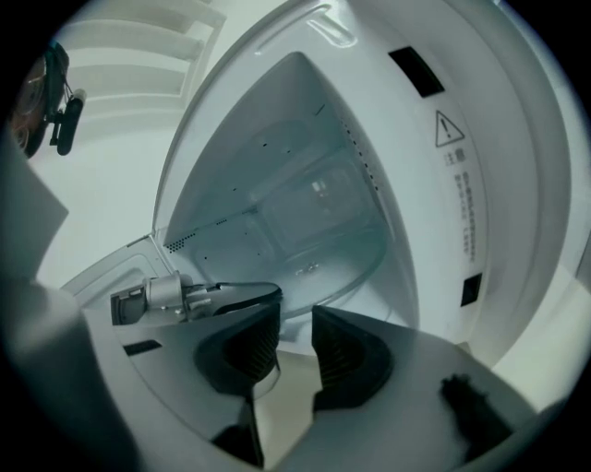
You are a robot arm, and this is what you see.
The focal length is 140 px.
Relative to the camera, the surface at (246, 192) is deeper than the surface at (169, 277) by 179 millimeters.
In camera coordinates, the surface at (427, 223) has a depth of 43 millimeters.
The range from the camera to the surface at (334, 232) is 337 millimeters.
